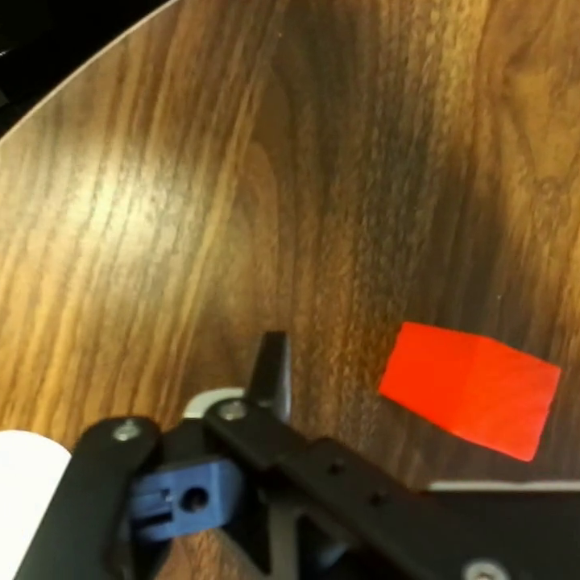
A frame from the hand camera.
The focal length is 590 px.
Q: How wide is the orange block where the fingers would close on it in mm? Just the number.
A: 29
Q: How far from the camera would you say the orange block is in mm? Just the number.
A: 169
